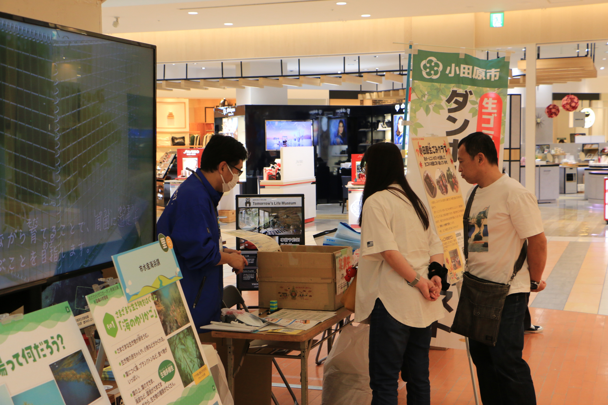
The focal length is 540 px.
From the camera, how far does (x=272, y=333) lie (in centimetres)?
234

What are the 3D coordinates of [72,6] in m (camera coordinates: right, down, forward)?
(-1.07, -0.91, 2.50)

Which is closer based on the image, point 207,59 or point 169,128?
point 207,59

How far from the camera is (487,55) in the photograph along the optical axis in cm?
924

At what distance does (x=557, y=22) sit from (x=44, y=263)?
9.24 metres

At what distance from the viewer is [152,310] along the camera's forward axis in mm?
1574

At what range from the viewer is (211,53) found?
10.7 meters

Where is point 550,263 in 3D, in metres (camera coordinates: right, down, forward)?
(3.38, 0.83, 7.39)

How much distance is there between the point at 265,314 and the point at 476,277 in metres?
1.05

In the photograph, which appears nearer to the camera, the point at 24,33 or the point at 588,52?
the point at 24,33

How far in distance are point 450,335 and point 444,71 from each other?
1809 mm

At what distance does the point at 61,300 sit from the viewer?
202cm

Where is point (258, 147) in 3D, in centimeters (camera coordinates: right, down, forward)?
(-117, -143, 1392)

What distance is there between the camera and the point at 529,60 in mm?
8844

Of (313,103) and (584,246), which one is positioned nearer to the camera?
(584,246)

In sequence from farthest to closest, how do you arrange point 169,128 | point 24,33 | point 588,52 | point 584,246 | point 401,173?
point 169,128 → point 588,52 → point 584,246 → point 401,173 → point 24,33

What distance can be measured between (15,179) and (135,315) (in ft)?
1.59

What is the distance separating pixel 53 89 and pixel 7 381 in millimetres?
835

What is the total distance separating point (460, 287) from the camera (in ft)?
11.7

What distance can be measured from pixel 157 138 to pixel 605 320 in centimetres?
1648

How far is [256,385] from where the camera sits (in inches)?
116

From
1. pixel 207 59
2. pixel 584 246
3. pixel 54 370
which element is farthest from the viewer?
pixel 207 59

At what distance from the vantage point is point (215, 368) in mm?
2018
